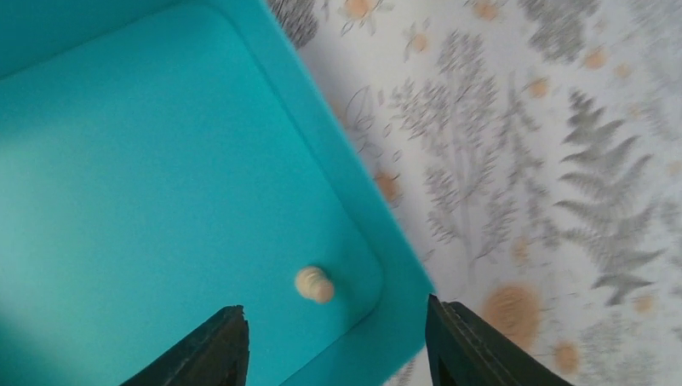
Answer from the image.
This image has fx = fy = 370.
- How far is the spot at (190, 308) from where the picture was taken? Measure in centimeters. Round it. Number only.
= 17
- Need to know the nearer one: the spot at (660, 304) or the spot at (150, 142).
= spot at (150, 142)
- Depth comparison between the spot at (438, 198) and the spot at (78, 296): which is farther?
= spot at (438, 198)
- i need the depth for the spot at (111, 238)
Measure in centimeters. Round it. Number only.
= 16
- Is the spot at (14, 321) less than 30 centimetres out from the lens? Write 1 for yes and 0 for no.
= 1
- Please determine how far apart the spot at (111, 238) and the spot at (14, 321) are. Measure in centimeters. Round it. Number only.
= 5
